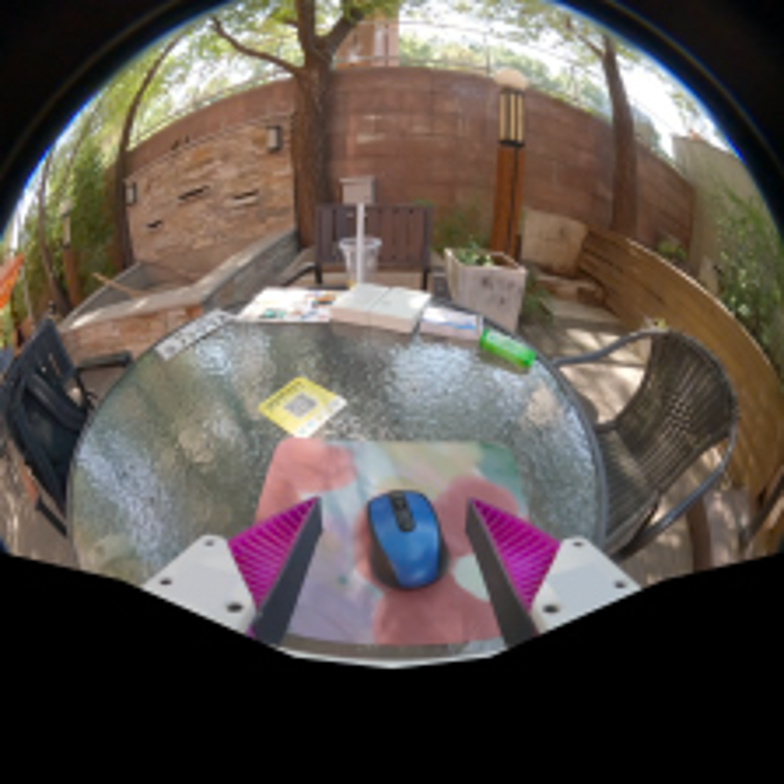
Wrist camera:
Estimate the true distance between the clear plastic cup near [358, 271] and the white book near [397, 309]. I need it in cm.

15.6

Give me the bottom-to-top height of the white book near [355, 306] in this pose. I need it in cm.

2.8

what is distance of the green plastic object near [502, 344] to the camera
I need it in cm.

44.7

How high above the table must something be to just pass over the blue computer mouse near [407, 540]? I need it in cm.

3.8

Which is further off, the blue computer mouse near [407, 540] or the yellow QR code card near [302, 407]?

yellow QR code card

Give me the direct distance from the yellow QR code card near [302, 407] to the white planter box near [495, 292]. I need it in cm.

159.9

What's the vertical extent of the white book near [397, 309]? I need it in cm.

2.6

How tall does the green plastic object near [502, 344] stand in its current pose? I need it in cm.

1.8

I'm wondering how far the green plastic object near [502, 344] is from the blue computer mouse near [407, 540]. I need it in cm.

34.0

